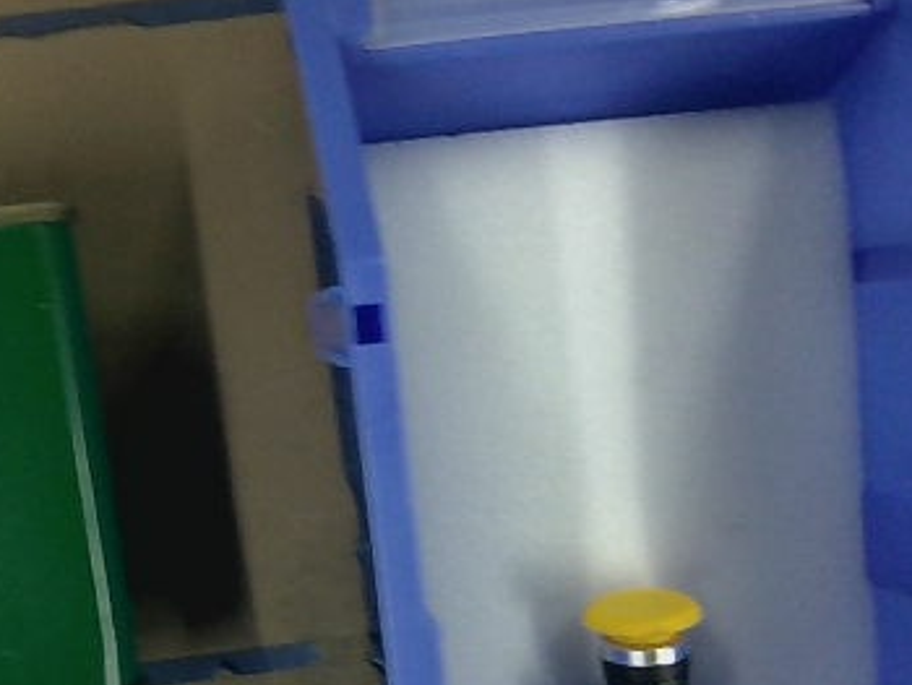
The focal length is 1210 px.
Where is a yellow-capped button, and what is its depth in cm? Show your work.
Location: (629, 618)
Edge pixels: (584, 619), (702, 619)
Apparent size = 702 − 584 = 118 px
Real size ≈ 3.8 cm
Depth = focal length × real size ÷ apparent size = 1210 × 3.8 ÷ 118 = 39.0 cm
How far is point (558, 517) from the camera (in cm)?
42.4
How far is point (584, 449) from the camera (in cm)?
42.2
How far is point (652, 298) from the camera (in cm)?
41.7
